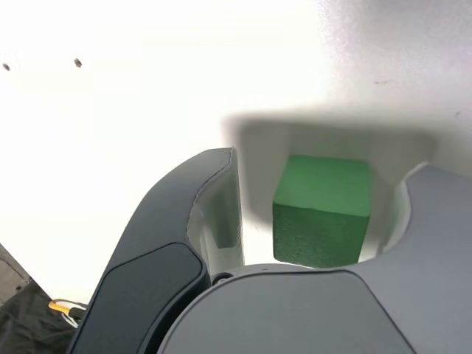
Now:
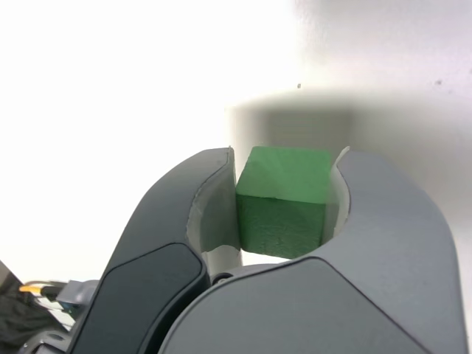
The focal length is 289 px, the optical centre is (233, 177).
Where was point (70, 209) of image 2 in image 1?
[105, 256]
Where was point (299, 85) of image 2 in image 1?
hidden
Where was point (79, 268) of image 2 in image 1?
hidden
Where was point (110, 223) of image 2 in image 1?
hidden
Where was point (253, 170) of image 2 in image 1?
moved
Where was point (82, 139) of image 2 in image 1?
[124, 208]
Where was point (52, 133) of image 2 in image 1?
[95, 198]
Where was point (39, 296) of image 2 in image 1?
[67, 316]
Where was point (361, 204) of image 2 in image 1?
moved
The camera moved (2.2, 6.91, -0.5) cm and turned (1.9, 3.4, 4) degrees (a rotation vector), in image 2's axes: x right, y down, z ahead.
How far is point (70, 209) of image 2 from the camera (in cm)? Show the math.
Same point in image 1: (105, 256)
Lens distortion: small
With the camera's turn undone = (105, 256) rotated by (-1.9, -3.4, -4) degrees = (89, 279)
Disparity in y = 279 - 209 = 70 px
Pixels from centre = 279 - 177 = 102 px
Depth = (focal length * move down - pixels from centre * move ahead) / disparity = (289 * 6.91 - 102 * (-0.5)) / 70 = (1996.99 - (-51)) / 70 = 2047.99 / 70 = 29.3 cm
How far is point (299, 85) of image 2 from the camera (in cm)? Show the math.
Same point in image 1: hidden, so can't triangulate
Depth by eye: about 16.7 cm
